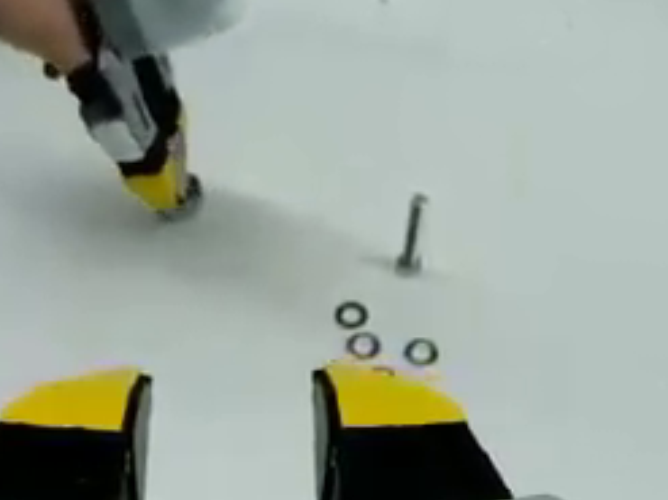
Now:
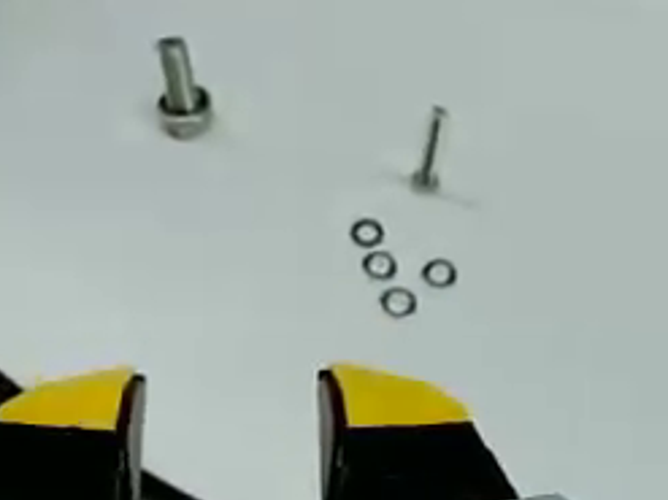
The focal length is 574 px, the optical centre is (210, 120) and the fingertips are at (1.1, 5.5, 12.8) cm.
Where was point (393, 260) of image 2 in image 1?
[376, 341]
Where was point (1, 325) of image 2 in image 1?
out of view
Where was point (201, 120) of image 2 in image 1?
[192, 205]
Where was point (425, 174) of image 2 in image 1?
[408, 258]
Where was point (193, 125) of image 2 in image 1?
[184, 210]
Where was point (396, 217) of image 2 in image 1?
[379, 300]
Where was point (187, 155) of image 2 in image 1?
[179, 238]
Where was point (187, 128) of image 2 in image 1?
[179, 212]
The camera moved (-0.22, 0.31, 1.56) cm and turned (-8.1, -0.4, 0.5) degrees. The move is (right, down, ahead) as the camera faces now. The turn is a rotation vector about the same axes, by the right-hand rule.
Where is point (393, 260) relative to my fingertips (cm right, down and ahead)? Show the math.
Match in image 1: (376, 341)
Lens distortion: too large to triangulate
Depth ≈ 29.3 cm
Right of the camera ≈ 9.9 cm
Down from the camera ≈ 7.6 cm
Offset = (right, down, depth) - fingertips = (9.9, 7.6, 29.3) - (1.1, 5.5, 12.8) = (8.8, 2.1, 16.5) cm
Between the fingers? no
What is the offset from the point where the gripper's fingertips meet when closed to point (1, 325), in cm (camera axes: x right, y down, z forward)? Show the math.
Match in image 1: out of view, so can't triangulate
Depth ≈ 29.7 cm
Right of the camera ≈ -11.9 cm
Down from the camera ≈ 11.7 cm
Offset = (right, down, depth) - fingertips = (-11.9, 11.7, 29.7) - (1.1, 5.5, 12.8) = (-13.0, 6.2, 16.9) cm
Between the fingers? no
